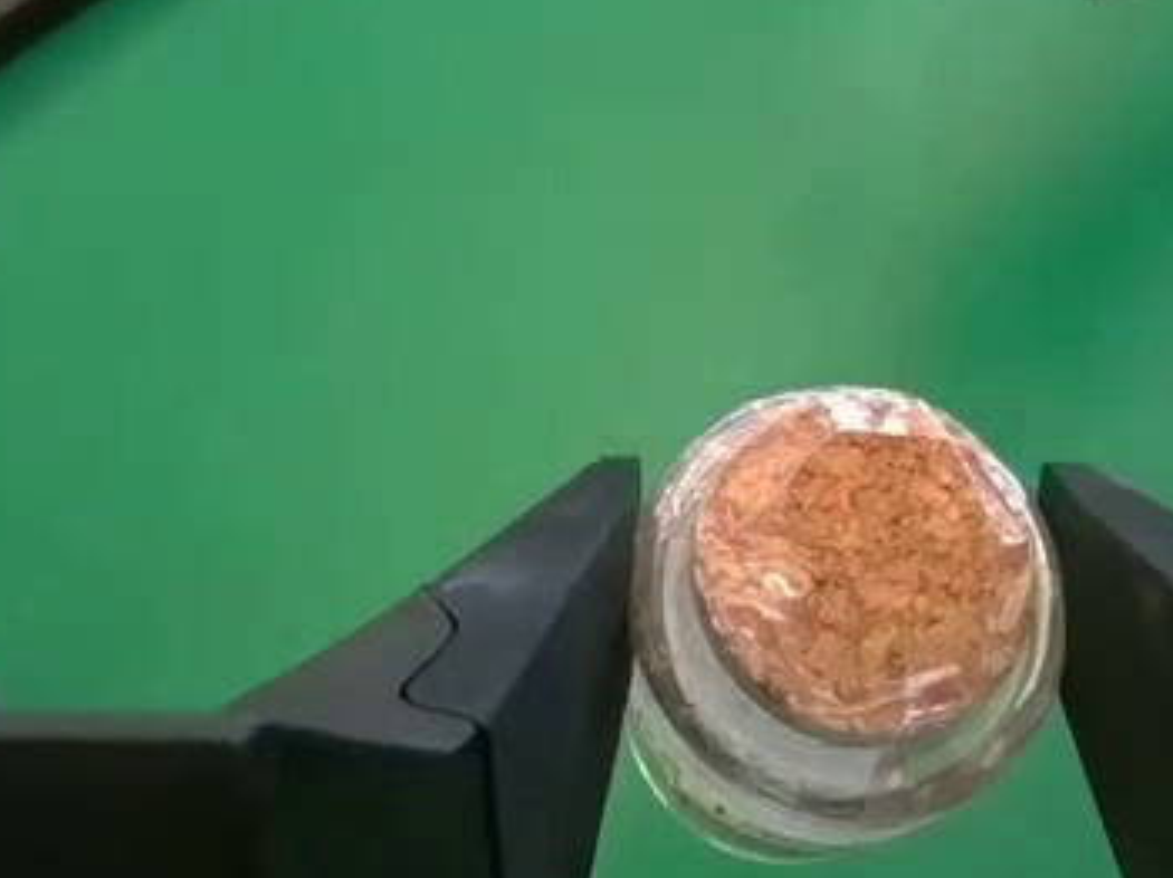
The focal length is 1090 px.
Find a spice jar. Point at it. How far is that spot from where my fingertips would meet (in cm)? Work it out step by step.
Where the fingertips would meet: at (814, 516), depth ≈ 11.0 cm
Spice jar: at (849, 581), depth ≈ 8.4 cm
Forward = object depth − fingertip depth = 8.4 − 11.0 = -2.6 cm
Right of the fingertips ≈ 0.0 cm
Down from the fingertips ≈ 0.1 cm
Total distance = √(forward² + right² + down²) = √((-2.6)² + 0.0² + 0.1²) = 2.6 cm
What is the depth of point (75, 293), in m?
0.326
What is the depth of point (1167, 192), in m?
0.379
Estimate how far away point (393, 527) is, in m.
0.304
